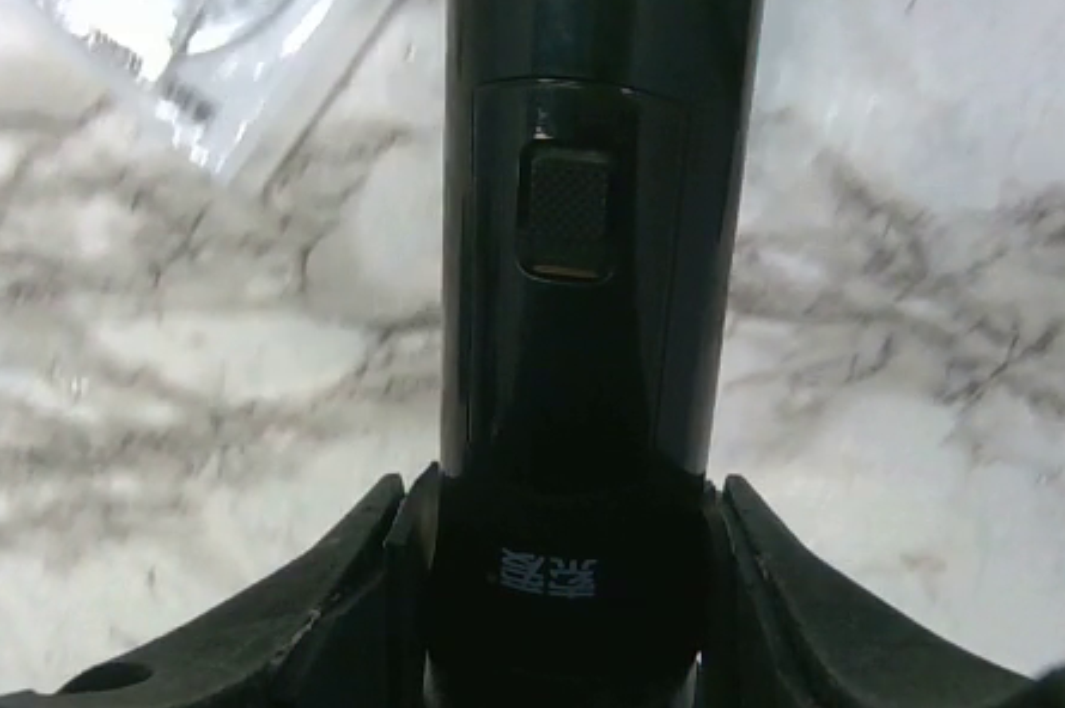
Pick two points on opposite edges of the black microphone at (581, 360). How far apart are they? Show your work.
True size ≈ 3.4 cm
Endpoints: (443, 354), (716, 367)
Size in the image = √((716 − 443)² + (367 − 354)²) = 273 px
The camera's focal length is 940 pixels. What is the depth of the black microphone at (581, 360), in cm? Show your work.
Depth = focal length × true size ÷ size in the image = 940 × 3.4 ÷ 273 = 11.7 cm
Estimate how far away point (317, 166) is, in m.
0.24
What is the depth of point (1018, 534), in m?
0.26
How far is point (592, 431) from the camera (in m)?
0.11
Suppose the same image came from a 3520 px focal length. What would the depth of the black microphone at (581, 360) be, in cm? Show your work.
Depth = focal length × true size ÷ size in the image = 3520 × 3.4 ÷ 273 = 43.8 cm
